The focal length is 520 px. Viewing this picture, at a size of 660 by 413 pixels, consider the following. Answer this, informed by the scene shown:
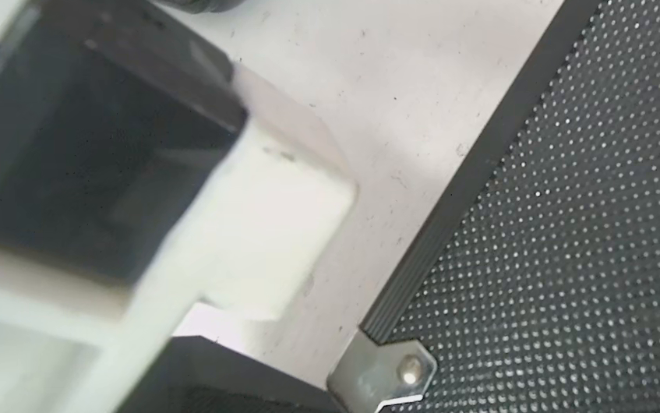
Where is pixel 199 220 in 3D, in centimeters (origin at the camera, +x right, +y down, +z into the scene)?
(-1.6, 0.2, 7.5)

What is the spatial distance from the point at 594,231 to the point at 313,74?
6.02 inches

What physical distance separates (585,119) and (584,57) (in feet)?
0.044

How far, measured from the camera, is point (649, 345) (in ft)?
0.289

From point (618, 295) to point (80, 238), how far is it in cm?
8.9

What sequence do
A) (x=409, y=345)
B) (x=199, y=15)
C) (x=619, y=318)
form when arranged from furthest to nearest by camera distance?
(x=199, y=15) > (x=409, y=345) > (x=619, y=318)

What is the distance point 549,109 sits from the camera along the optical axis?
10.6cm

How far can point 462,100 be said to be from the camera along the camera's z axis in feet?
0.600

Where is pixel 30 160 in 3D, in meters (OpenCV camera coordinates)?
(-0.033, -0.005, 0.070)

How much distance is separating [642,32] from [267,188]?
8.3cm

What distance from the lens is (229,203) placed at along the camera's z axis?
0.245 ft

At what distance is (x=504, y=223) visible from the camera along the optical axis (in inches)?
4.25

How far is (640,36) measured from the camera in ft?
0.318

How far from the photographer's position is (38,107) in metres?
0.068

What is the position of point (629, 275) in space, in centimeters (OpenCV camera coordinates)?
(5.8, 1.3, 9.2)

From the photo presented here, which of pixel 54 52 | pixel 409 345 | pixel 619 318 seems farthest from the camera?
pixel 409 345

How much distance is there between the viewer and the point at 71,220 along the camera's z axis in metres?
0.073

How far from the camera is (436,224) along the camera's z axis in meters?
0.118

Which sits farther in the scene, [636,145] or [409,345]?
[409,345]

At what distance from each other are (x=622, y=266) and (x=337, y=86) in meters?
0.147

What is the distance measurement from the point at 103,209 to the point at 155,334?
0.057ft

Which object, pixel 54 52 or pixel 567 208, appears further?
pixel 567 208

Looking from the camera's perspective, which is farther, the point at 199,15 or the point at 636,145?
the point at 199,15
